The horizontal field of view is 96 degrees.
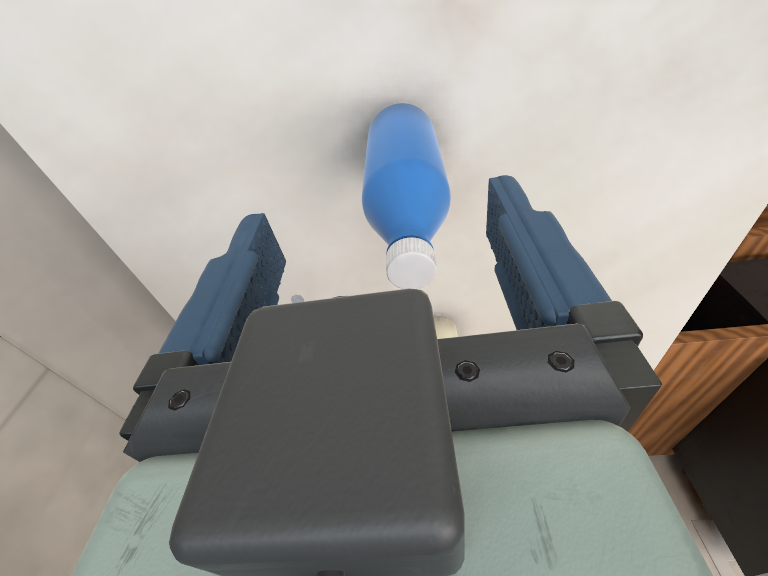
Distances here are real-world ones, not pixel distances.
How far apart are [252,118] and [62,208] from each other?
0.62 metres

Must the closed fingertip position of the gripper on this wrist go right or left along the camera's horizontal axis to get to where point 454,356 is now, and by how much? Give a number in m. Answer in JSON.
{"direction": "right", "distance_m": 0.017}

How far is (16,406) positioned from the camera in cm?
58.8

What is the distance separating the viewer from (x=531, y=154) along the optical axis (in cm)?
39.0

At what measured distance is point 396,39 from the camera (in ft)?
1.04

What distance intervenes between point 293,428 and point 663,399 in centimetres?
152.3

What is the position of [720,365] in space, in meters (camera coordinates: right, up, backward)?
(0.996, -0.229, -1.031)

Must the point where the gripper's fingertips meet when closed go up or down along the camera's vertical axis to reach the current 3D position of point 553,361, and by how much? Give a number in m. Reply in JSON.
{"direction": "down", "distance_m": 0.043}

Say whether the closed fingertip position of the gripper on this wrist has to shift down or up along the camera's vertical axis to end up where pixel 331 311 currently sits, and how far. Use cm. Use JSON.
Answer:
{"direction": "down", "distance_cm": 3.3}

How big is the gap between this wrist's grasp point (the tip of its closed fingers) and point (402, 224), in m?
0.08

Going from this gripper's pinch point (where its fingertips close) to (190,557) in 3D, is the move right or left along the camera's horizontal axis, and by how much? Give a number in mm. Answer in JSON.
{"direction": "left", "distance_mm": 17}

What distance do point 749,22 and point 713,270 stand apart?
330 mm

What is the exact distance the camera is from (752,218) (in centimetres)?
44.6

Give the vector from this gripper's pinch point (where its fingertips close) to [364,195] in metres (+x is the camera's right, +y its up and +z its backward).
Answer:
(-0.013, 0.043, -0.115)

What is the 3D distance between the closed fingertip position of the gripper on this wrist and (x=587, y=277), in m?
0.09

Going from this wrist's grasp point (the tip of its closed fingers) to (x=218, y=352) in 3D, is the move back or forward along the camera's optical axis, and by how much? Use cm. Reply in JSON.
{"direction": "back", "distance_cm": 5.6}

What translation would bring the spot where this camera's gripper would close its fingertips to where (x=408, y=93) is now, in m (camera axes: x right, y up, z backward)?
(0.027, 0.165, -0.192)

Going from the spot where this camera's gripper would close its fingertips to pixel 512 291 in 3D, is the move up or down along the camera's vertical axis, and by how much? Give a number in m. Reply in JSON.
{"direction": "down", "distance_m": 0.030}

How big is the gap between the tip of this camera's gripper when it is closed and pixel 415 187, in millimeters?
103

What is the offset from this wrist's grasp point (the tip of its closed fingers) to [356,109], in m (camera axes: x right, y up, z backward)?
(-0.026, 0.155, -0.203)
